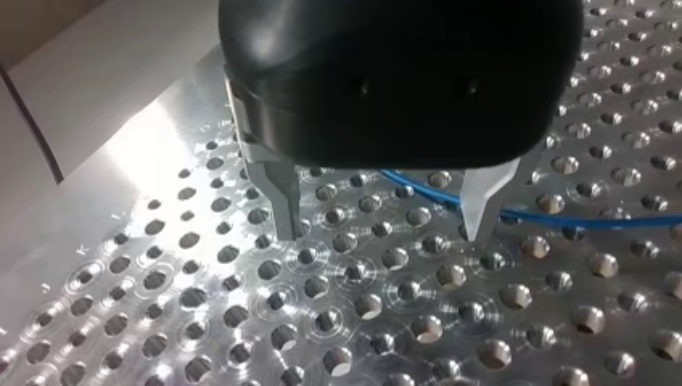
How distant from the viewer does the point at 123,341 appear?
168 millimetres

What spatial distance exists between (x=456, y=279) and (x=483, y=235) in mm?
17

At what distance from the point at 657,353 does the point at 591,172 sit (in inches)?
2.66

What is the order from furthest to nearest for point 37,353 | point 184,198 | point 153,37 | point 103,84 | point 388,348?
point 153,37, point 103,84, point 184,198, point 37,353, point 388,348

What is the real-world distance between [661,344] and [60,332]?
19.3 centimetres

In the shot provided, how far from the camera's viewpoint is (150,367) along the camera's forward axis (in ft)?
0.52

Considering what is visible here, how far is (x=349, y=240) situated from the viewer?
17.7 cm

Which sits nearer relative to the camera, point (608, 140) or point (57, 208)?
point (608, 140)

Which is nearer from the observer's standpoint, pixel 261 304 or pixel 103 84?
pixel 261 304

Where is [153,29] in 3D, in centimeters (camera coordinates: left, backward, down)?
(83.2, -211.7, -77.0)

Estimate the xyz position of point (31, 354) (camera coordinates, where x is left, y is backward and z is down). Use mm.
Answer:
(111, -172, 52)

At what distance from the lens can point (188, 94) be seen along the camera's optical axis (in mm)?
270

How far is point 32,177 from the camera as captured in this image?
1.58 m

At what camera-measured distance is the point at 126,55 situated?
200.1cm

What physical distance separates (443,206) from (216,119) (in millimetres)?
130

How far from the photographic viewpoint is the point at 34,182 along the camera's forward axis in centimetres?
155.8

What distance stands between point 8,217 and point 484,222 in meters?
1.68

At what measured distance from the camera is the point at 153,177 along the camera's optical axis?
22.6 cm

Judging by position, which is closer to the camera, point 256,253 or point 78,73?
point 256,253

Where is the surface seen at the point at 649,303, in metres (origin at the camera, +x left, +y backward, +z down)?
(-0.086, -0.139, 0.027)

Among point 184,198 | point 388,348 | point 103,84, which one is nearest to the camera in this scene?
point 388,348

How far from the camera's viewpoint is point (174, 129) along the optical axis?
0.25 metres

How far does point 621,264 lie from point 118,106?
6.138ft
